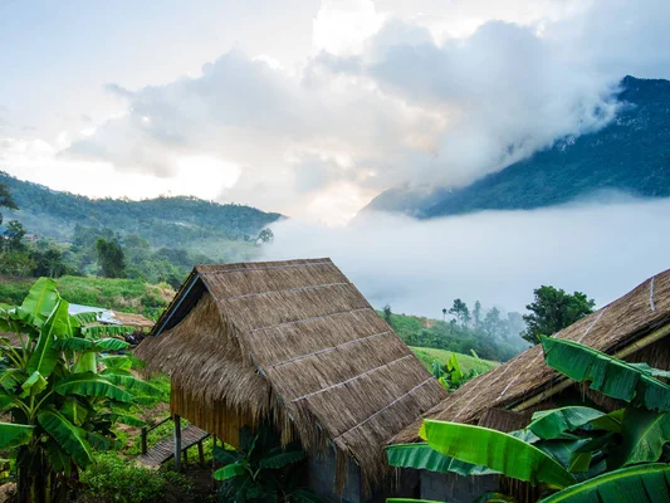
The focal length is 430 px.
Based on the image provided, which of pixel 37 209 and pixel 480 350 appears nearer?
pixel 480 350

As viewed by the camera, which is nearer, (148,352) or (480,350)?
(148,352)

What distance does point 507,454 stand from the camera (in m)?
2.36

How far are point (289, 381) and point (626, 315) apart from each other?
12.6 ft

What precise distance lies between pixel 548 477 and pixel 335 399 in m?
3.79

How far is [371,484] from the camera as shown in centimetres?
563

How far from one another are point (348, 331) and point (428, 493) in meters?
3.40

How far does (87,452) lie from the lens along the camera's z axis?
455 cm

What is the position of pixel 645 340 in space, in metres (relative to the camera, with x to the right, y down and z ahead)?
(2.16, 0.62, 3.06)

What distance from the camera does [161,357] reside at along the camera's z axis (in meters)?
6.91

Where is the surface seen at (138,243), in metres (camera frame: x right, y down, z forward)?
(-25.81, -1.04, 55.69)

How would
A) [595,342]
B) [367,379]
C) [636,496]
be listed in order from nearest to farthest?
[636,496] → [595,342] → [367,379]

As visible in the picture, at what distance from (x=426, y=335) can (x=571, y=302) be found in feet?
64.5

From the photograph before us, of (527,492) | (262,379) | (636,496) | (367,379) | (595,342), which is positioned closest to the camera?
(636,496)

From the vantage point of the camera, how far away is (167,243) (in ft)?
256

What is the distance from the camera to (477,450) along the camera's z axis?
2.39 m

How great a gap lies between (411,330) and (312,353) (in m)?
38.1

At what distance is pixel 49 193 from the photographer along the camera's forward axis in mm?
74211

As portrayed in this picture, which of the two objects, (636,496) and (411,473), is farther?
(411,473)

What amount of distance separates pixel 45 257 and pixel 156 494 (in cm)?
3248

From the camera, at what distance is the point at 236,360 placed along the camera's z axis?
615cm

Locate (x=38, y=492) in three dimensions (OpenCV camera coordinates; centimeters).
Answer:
(-365, 297, 517)

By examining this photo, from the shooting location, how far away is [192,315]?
7.13m
